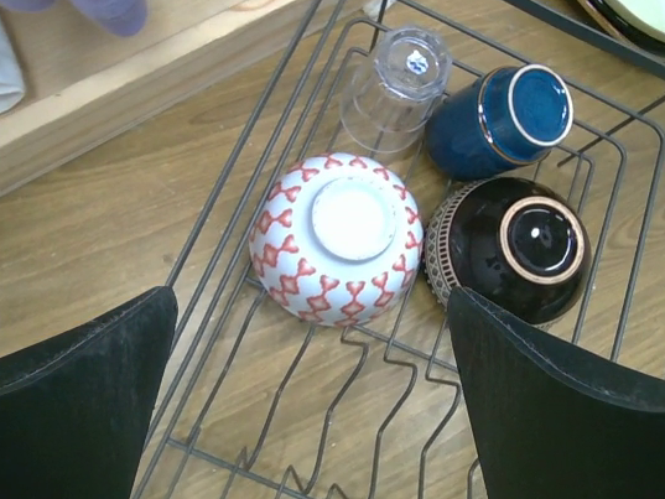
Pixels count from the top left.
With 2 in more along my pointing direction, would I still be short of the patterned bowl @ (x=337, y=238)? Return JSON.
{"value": true}
